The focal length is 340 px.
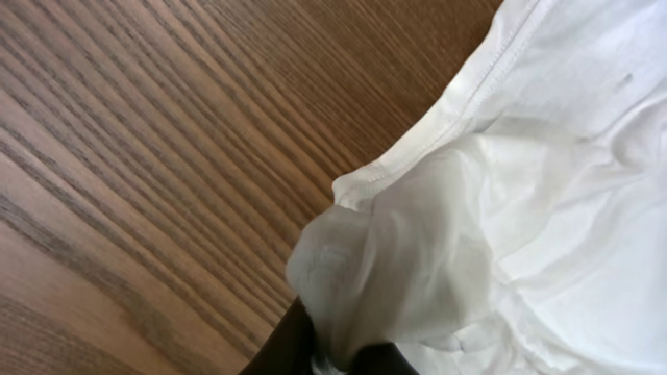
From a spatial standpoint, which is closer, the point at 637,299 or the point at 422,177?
the point at 422,177

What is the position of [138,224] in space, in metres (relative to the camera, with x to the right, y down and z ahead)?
(-0.087, 0.016, 0.150)

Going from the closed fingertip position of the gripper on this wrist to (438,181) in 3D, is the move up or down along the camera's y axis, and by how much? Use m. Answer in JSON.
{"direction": "up", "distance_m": 0.037}

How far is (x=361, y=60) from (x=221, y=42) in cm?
6.1

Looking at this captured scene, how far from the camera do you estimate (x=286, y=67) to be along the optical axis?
0.489 feet

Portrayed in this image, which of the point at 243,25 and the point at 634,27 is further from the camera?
the point at 634,27

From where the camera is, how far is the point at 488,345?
0.604 ft

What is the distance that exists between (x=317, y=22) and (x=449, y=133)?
81 mm

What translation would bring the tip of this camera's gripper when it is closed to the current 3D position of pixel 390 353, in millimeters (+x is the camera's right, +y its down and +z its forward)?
(11, -4, -34)

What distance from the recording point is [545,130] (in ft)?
0.561

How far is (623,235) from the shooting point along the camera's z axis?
192 mm

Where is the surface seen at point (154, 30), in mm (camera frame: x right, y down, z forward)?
(-72, -64, 135)

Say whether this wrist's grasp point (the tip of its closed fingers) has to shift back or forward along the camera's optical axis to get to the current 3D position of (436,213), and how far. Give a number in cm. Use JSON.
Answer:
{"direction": "forward", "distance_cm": 6.4}

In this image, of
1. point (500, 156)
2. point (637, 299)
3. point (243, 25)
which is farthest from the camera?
point (637, 299)

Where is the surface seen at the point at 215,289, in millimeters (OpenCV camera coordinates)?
(-58, 49, 164)

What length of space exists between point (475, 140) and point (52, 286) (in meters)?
0.205

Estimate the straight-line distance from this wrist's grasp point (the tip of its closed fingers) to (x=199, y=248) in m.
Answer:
0.089

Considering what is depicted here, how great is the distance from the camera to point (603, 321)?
20.1cm

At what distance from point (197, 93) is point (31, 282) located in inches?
4.32

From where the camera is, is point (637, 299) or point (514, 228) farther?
point (637, 299)

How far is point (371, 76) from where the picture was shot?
6.23 inches

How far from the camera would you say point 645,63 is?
175 millimetres

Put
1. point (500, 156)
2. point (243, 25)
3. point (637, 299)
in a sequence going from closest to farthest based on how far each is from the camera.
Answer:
point (243, 25), point (500, 156), point (637, 299)

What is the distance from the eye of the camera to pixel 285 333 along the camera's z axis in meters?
0.069

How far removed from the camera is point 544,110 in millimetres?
170

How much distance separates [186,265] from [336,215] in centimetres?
7.5

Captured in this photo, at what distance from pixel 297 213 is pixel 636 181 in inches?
7.36
